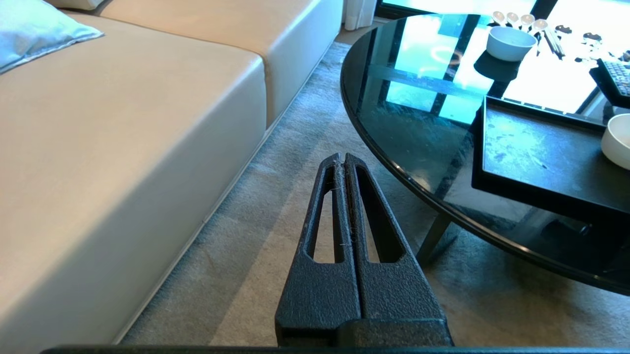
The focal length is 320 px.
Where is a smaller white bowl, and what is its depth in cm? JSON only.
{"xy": [510, 42], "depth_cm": 85.3}
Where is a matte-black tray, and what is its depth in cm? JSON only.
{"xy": [541, 165], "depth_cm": 54.3}
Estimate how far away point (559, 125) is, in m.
0.625
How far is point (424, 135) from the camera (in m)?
0.593
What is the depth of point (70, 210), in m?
0.453
